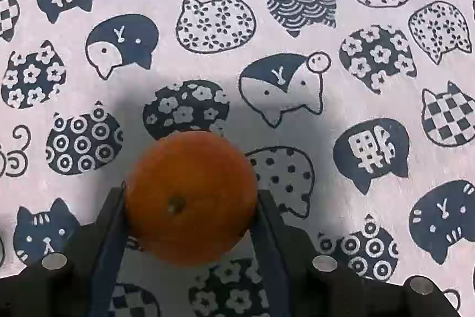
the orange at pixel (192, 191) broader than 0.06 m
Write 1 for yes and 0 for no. 0
